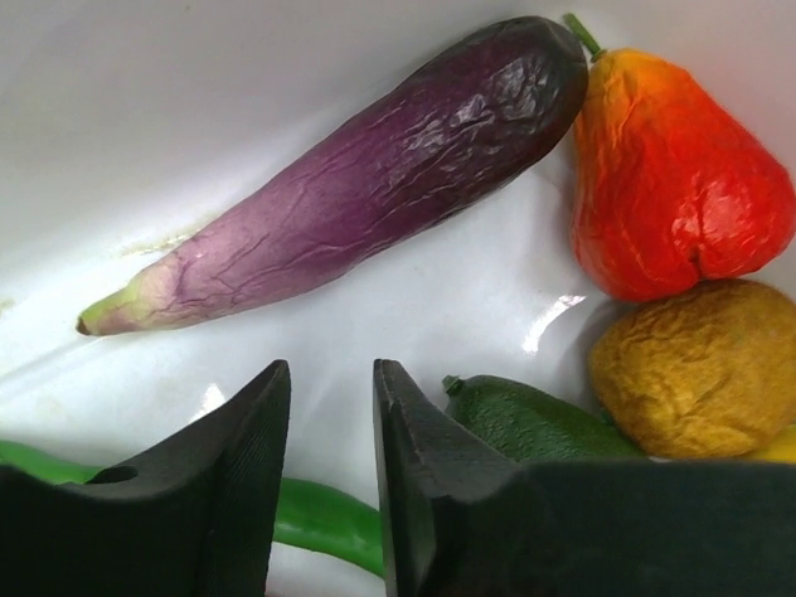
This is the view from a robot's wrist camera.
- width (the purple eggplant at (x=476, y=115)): 3.5cm
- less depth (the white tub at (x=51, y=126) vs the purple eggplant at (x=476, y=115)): the purple eggplant
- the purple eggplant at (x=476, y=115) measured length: 14.3cm
